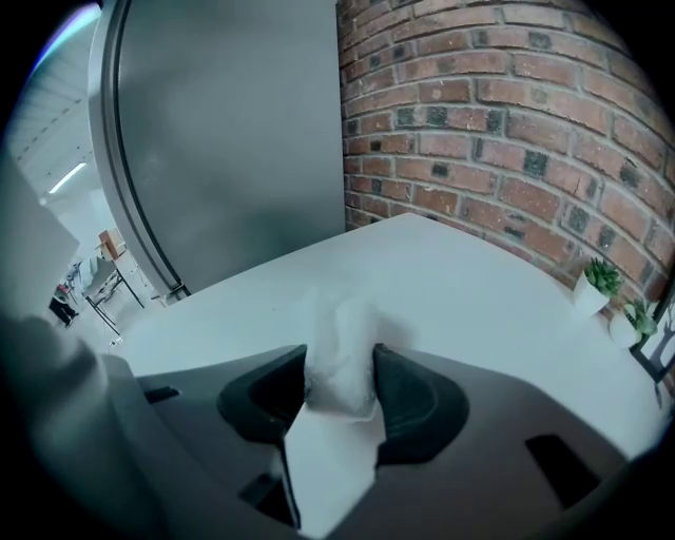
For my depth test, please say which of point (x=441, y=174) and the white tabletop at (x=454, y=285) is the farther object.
point (x=441, y=174)
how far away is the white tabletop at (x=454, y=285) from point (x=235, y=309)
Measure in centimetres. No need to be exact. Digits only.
26
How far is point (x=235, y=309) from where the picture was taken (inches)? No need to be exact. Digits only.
6
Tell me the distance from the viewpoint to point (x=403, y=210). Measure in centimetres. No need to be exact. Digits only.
40
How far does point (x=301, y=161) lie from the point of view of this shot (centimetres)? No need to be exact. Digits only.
33
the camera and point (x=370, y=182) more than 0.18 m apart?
yes
